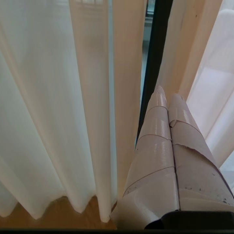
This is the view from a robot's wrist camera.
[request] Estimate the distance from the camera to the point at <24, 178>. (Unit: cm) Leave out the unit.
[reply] 101.4
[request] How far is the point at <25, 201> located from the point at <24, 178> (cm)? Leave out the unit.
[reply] 14.6
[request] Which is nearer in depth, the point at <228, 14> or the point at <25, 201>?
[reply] point at <228, 14>
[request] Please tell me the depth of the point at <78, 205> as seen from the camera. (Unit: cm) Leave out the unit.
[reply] 114.9
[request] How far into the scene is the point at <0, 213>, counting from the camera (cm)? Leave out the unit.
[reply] 116.8
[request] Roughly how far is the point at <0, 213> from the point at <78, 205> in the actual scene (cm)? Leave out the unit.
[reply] 39.3
